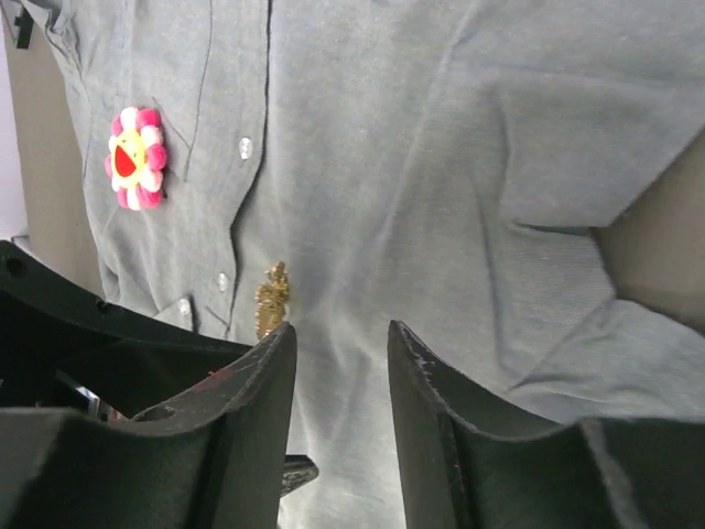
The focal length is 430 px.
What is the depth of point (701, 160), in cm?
11.6
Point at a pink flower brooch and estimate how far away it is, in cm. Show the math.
Position in the image: (136, 162)
Edge pixels: (129, 208), (143, 110)
Span in pixels = √((143 − 129)² + (208 − 110)²) = 99 px
True span ≈ 6.8 cm
Distance = focal length × true span ÷ span in pixels = 430 × 6.8 ÷ 99 = 29.5 cm
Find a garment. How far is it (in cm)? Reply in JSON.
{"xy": [422, 153], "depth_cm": 16.9}
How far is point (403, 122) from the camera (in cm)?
17.2
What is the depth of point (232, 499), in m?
0.066
